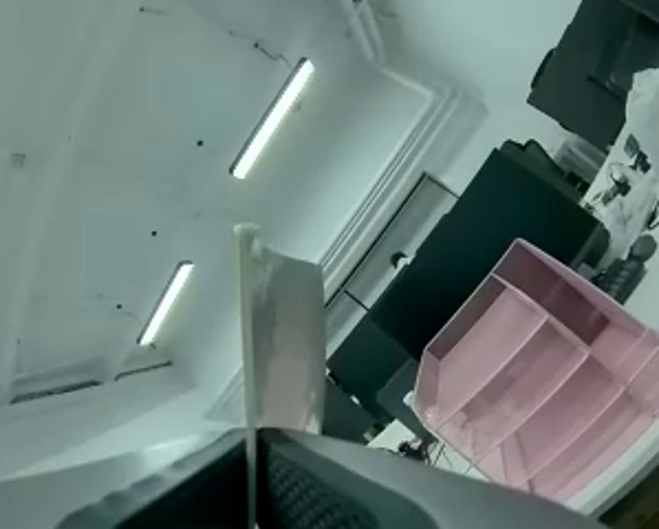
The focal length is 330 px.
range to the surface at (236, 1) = 198 centimeters
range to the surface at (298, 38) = 268 centimeters
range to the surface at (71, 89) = 146 centimeters
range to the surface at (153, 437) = 318 centimeters
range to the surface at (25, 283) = 191 centimeters
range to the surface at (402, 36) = 287 centimeters
